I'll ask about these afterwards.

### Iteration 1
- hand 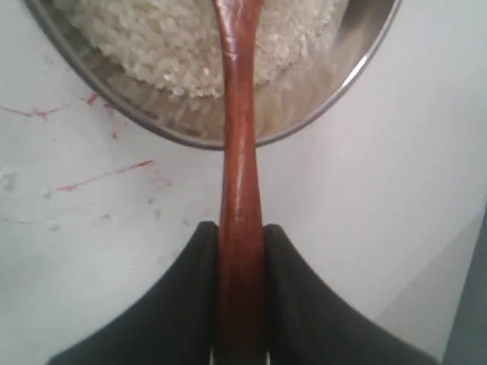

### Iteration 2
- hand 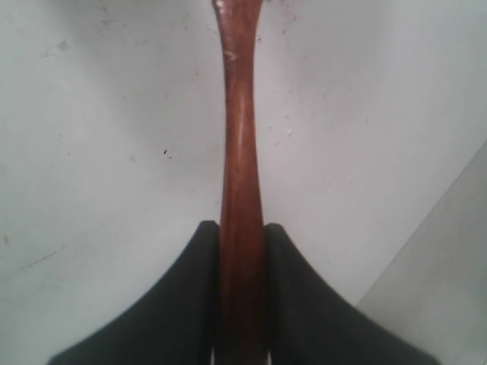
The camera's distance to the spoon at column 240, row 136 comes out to 4.2 inches.
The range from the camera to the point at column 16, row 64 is 7.4 inches.
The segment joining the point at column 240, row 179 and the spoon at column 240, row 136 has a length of 0.5 inches.
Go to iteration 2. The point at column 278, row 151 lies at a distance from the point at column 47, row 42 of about 7.4 inches.
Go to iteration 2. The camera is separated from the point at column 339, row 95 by 13.9 inches.
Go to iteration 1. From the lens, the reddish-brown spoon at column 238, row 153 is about 4.0 inches away.
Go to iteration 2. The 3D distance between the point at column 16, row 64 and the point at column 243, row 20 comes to 5.4 inches.
